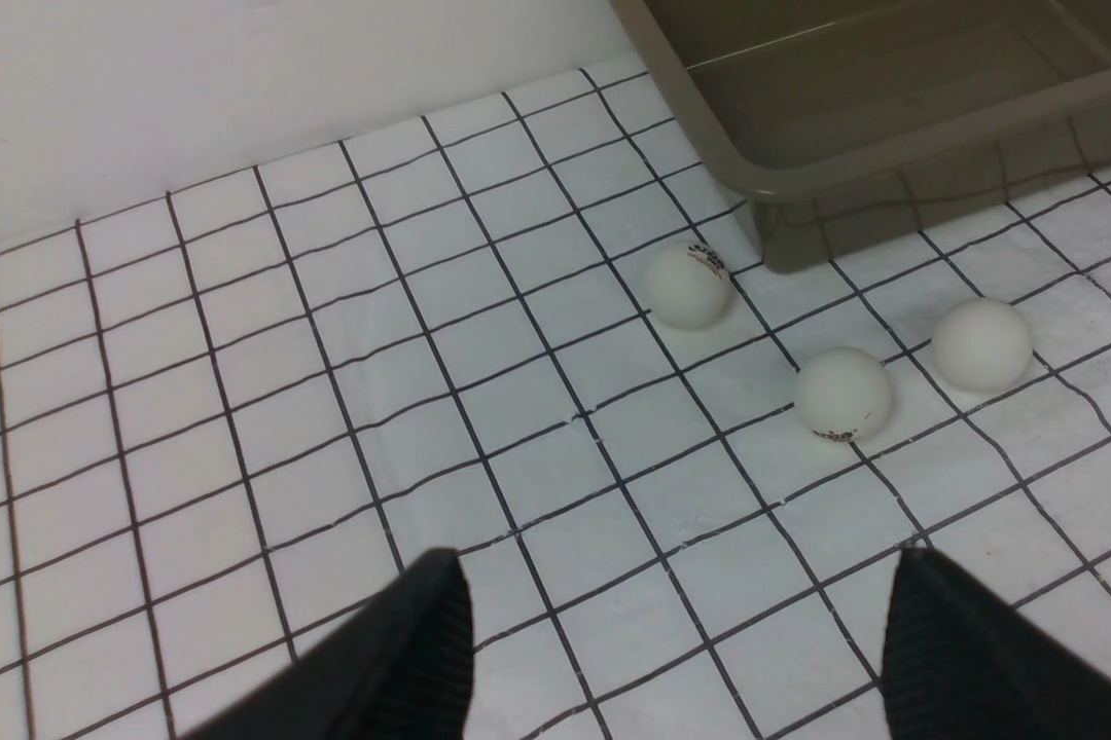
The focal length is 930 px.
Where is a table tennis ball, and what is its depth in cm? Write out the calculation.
Position in the image: (844, 383)
Opposite edges: (795, 394), (893, 394)
Size in pixels = 893 - 795 = 98 px
Actual size ≈ 4.0 cm
Depth = focal length × actual size / size in pixels = 930 × 4.0 / 98 = 38.0 cm
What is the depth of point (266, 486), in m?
0.404
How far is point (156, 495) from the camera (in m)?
0.405
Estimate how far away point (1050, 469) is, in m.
0.386
